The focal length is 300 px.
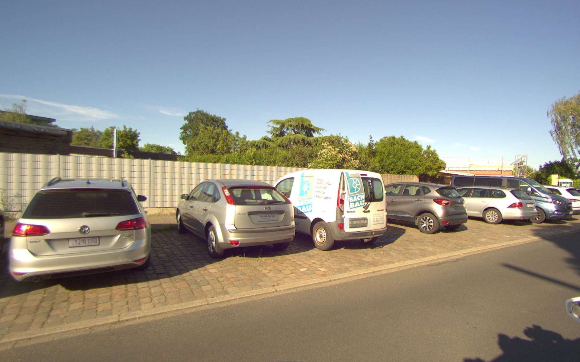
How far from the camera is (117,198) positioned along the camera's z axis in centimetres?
499

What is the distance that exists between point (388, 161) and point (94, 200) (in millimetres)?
16670

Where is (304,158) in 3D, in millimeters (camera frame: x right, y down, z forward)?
(732, -1385, 17206)

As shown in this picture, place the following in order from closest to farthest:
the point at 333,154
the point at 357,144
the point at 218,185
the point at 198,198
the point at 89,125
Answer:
the point at 218,185 → the point at 198,198 → the point at 333,154 → the point at 357,144 → the point at 89,125

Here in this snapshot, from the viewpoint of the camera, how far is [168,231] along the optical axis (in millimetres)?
7850

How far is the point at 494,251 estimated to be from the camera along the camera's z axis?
22.3 feet

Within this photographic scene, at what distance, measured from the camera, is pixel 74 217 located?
12.5ft

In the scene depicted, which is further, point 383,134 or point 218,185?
point 383,134

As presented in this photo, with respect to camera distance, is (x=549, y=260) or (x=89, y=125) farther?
(x=89, y=125)

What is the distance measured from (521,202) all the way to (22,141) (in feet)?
61.2

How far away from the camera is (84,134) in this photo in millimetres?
58366

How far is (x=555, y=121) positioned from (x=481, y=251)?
4478 cm

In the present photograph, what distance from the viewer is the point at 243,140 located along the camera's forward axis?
20332 millimetres

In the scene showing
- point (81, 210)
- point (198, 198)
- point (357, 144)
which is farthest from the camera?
point (357, 144)

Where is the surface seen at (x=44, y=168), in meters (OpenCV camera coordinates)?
(-7.45, -0.42, 8.94)

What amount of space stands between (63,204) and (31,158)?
254 inches

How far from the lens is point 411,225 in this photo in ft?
34.3

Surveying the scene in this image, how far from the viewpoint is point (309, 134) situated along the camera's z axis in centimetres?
2205

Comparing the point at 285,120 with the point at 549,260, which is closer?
the point at 549,260

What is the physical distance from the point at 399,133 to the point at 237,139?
35.1 feet

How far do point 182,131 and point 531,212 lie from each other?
7374 cm

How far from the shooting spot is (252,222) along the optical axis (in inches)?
219

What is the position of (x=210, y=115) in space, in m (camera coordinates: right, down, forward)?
(-20.48, -16.25, 74.53)
